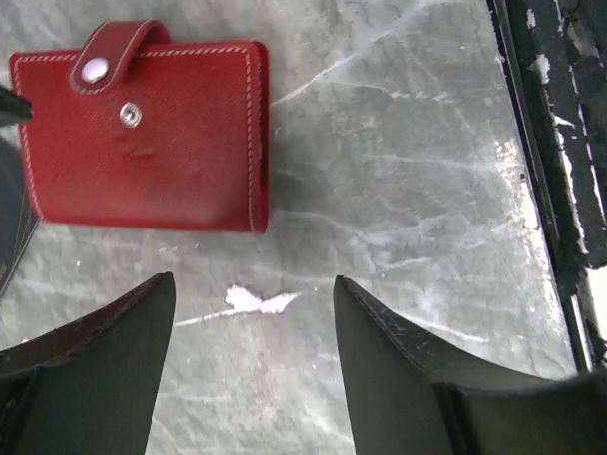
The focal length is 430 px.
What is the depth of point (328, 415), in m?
0.202
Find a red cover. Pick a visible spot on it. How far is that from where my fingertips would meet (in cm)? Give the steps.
Where the fingertips would meet: pixel (253, 285), depth: about 14.9 cm
Red cover: pixel (170, 172), depth: about 17.4 cm
Ahead = object depth - fingertip depth = 17.4 - 14.9 = 2.5 cm
Right of the fingertips: about -3.4 cm
Down from the fingertips: about -4.3 cm
Straight-line distance = sqrt(ahead^2 + right^2 + down^2) = sqrt(2.5^2 + (-3.4)^2 + (-4.3)^2) = 6.0 cm
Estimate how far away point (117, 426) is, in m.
0.095
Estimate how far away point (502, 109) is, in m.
0.162
